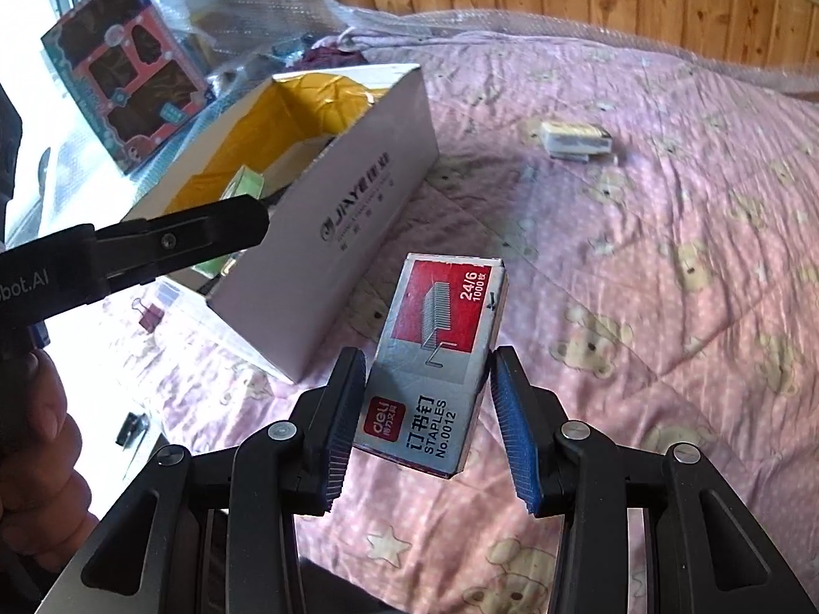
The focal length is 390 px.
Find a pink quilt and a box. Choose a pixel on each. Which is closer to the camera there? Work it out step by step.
Pink quilt: pixel (728, 290), depth ≈ 25.9 cm
Box: pixel (440, 330), depth ≈ 11.8 cm
Comparison: 11.8 < 25.9
Answer: box
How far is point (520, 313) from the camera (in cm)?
29.6
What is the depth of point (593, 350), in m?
0.260
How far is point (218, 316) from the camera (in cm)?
21.0
